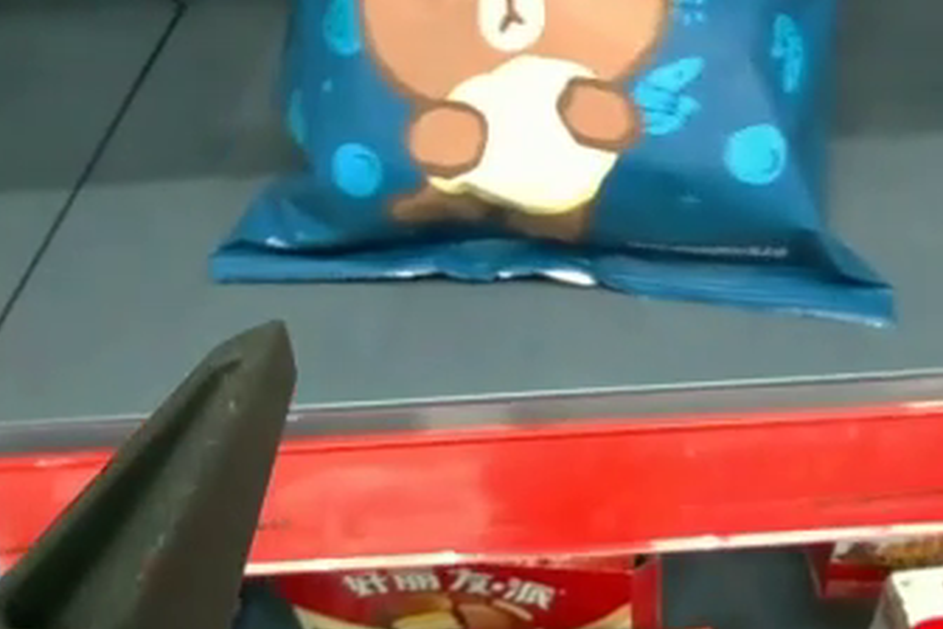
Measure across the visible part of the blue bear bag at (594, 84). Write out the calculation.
True size: about 17.5 cm
Edges: (283, 65), (829, 100)
Size in pixels = sqrt((829 - 283)^2 + (100 - 65)^2) = 547 px
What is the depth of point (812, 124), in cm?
30.3
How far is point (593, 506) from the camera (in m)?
0.264
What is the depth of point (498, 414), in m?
0.263
